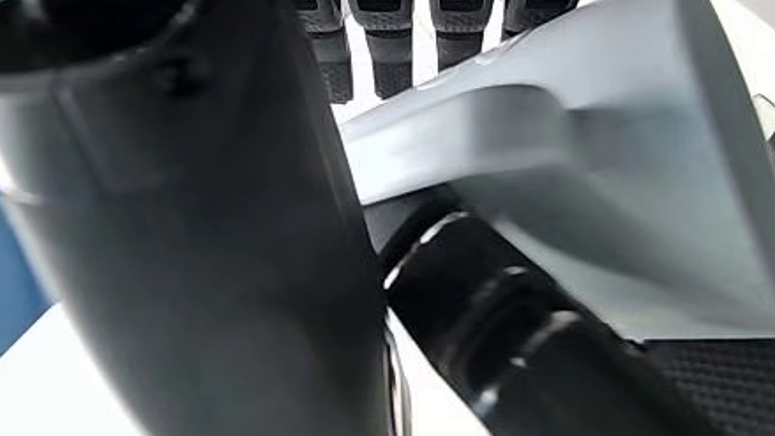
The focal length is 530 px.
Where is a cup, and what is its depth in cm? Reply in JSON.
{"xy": [616, 177], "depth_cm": 8.2}
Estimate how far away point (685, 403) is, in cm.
6.9
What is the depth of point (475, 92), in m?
0.09
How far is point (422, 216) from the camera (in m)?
0.09
